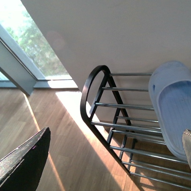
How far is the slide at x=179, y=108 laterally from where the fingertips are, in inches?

6 in to the right

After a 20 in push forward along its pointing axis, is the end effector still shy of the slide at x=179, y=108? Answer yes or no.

No

